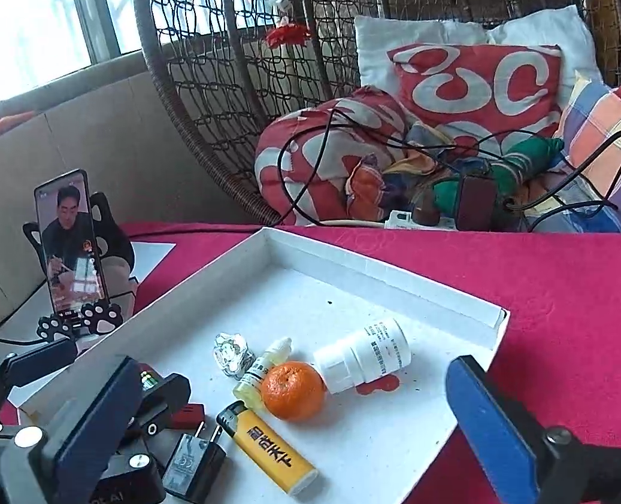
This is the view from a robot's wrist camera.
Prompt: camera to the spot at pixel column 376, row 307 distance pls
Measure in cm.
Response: approximately 30.3 cm

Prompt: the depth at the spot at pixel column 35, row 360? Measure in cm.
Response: approximately 17.3 cm

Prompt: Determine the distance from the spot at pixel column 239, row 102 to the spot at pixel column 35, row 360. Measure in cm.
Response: approximately 53.0 cm

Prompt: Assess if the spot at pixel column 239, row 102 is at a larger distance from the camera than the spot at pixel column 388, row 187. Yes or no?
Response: yes

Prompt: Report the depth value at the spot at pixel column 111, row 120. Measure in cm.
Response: approximately 55.4 cm

